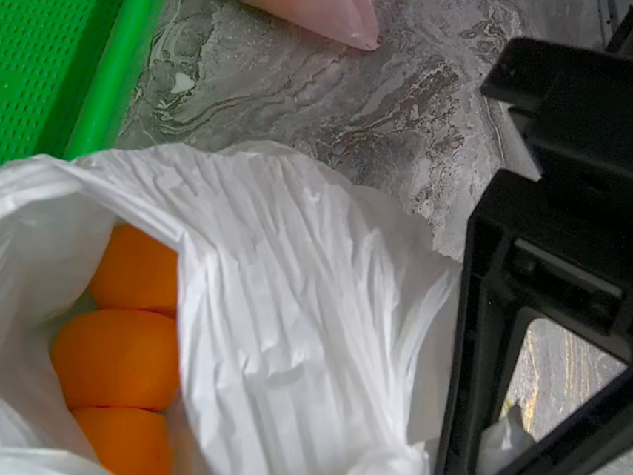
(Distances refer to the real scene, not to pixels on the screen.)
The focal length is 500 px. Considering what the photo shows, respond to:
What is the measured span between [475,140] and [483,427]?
34.4cm

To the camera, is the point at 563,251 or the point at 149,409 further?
the point at 149,409

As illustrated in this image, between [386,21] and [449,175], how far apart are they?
0.538 ft

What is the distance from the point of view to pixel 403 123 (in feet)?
1.44

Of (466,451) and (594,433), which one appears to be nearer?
(594,433)

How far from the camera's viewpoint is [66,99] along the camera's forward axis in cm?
43.2

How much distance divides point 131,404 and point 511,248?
0.24 meters

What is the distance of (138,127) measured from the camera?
0.43m

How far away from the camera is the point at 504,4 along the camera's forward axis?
502mm

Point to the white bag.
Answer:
[303, 284]

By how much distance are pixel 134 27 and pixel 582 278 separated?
0.33 metres

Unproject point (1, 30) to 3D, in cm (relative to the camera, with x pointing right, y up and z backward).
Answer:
(-26.1, 16.1, -46.0)

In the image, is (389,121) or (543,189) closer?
(543,189)

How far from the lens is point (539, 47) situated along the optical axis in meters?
0.11

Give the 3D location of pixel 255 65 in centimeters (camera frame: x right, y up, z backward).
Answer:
(-5.1, 14.1, -46.0)

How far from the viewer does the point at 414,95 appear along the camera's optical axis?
0.45 metres

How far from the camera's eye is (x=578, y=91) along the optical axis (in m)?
0.10

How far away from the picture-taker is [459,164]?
0.42 metres
